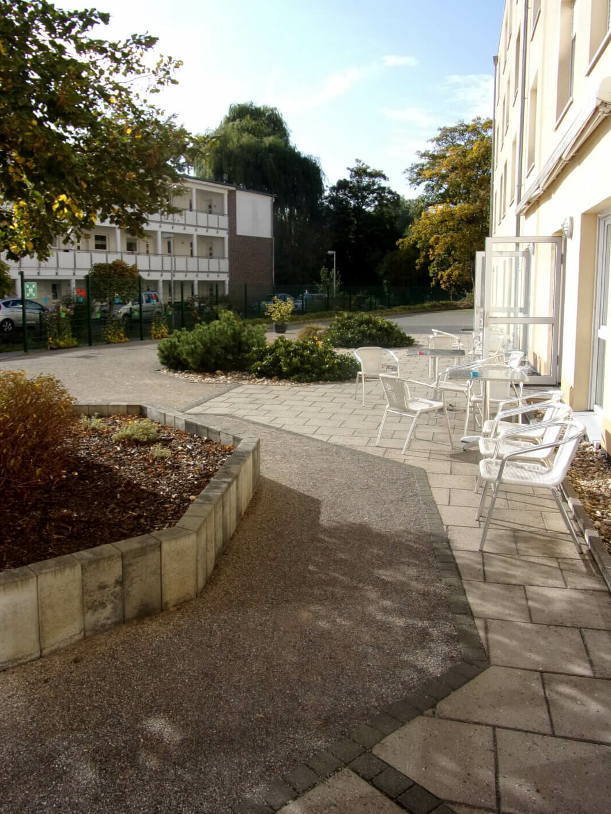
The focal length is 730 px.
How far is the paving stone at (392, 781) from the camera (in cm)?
256.1
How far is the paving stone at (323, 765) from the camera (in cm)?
266.2
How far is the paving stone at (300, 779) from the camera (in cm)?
258.8
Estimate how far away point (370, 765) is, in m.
2.65
